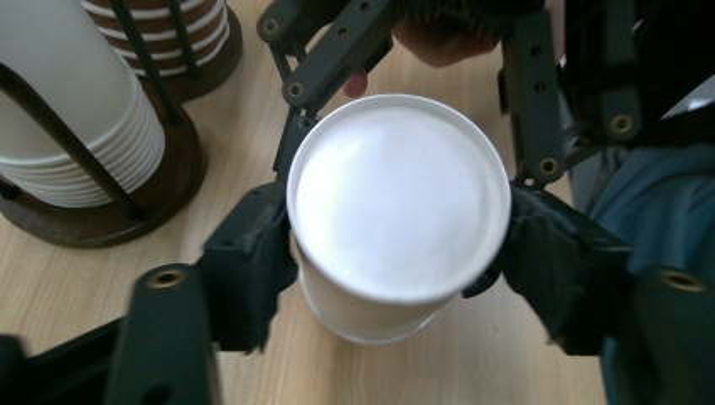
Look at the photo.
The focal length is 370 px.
(1) distance from camera to the cup located at (397, 194)? (in cm)
Solution: about 8.6 cm
(2) If I'm looking through this camera, how far away is the spot at (49, 78)? (in cm)
Solution: about 13.6 cm
(3) farther from camera: the spot at (167, 80) or the spot at (584, 377)?
Solution: the spot at (167, 80)
(4) depth from camera for the spot at (498, 336)
(in cm)
Solution: about 21.0 cm
(5) depth of the spot at (589, 313)
(in cm)
Solution: about 7.0 cm
